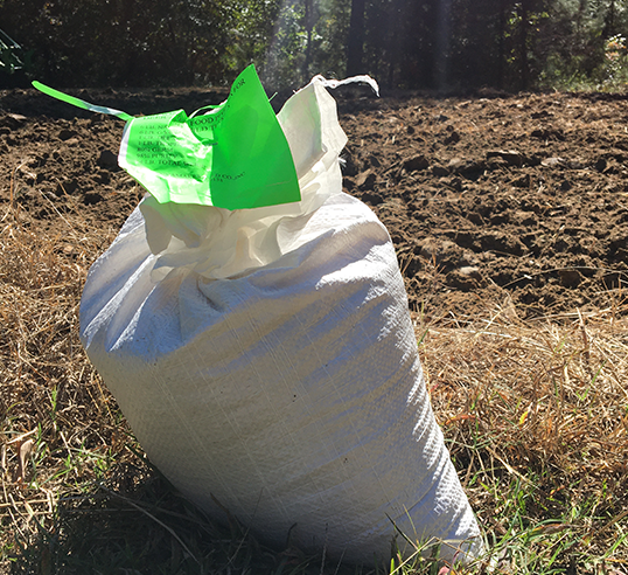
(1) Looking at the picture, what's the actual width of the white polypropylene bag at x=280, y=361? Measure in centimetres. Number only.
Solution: 36.5
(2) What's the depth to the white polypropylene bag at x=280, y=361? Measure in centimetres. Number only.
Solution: 110.6
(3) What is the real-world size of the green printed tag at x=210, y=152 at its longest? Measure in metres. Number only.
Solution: 0.309
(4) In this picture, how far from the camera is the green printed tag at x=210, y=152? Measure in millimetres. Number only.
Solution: 1154
